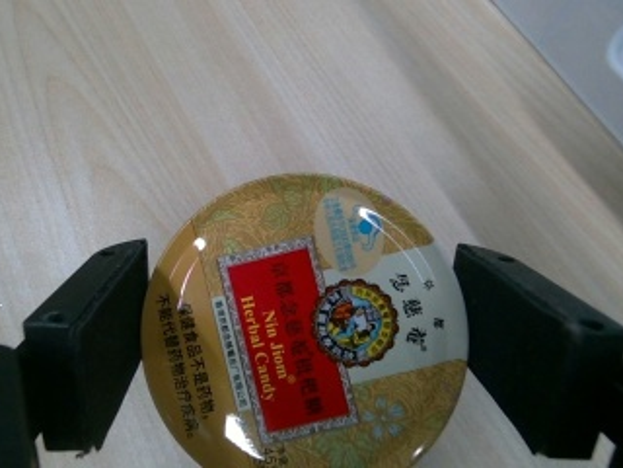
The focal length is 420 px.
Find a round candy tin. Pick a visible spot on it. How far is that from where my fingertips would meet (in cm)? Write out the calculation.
Where the fingertips would meet: at (289, 258), depth: about 11.2 cm
Round candy tin: at (304, 316), depth: about 7.6 cm
Ahead = object depth - fingertip depth = 7.6 - 11.2 = -3.6 cm
Right of the fingertips: about 0.0 cm
Down from the fingertips: about 0.8 cm
Straight-line distance = sqrt(ahead^2 + right^2 + down^2) = sqrt((-3.6)^2 + 0.0^2 + 0.8^2) = 3.7 cm
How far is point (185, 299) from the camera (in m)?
0.08
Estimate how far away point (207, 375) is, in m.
0.07
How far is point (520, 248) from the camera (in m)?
0.14
